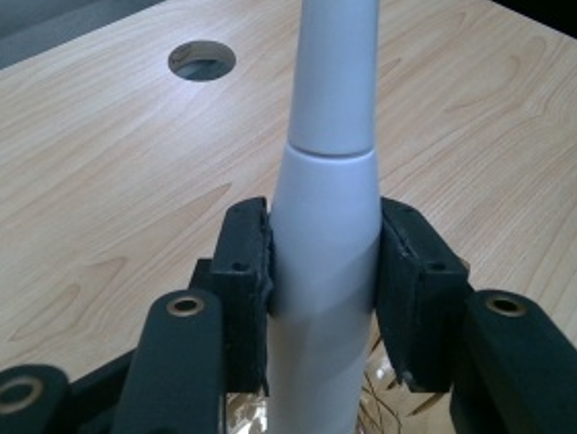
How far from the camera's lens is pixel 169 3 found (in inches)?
14.31

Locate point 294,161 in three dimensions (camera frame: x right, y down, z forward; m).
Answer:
(0.001, -0.011, 0.088)

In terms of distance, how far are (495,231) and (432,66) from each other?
14.7 cm

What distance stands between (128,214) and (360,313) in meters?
0.177

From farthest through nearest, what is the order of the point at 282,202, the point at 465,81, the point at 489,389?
the point at 465,81, the point at 282,202, the point at 489,389

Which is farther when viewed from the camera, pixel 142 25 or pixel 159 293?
pixel 142 25

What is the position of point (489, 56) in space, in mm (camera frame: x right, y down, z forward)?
(156, -124, 348)

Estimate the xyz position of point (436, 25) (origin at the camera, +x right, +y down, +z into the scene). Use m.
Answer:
(0.122, -0.158, 0.369)

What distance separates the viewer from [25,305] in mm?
207

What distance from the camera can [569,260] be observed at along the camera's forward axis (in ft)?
0.796

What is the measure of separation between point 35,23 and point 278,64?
1335 mm

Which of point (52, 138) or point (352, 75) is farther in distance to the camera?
point (52, 138)

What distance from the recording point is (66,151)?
0.263 meters

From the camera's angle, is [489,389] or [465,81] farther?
[465,81]

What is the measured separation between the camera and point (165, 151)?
0.880ft

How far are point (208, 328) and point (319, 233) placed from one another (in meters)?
0.032

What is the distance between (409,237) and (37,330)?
0.608 feet

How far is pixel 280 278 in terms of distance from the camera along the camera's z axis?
0.095 metres

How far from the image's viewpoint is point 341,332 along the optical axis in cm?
9.7

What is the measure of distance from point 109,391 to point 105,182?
0.206 meters

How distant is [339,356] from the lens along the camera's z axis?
99 millimetres

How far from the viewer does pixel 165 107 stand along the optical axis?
11.45 inches

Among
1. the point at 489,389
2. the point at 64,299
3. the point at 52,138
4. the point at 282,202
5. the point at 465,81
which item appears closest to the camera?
the point at 489,389
